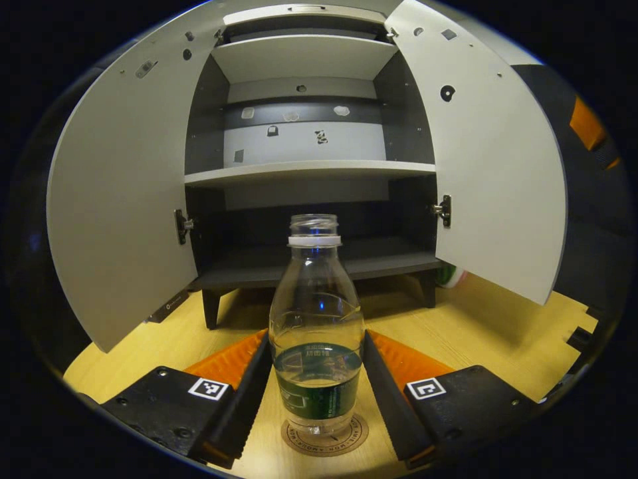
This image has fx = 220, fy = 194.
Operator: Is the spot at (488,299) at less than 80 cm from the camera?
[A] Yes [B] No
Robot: [A]
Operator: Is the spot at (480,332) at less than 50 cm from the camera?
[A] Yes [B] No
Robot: [A]
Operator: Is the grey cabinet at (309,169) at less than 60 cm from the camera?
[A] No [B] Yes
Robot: [B]
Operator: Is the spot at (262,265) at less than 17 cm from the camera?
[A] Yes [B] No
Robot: [B]
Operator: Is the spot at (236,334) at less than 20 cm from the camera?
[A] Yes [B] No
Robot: [B]
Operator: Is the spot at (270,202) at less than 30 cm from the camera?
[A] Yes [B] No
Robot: [B]
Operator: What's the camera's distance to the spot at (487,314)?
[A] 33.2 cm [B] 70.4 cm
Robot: [A]
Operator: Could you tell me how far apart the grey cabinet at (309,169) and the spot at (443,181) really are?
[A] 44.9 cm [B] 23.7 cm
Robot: [B]
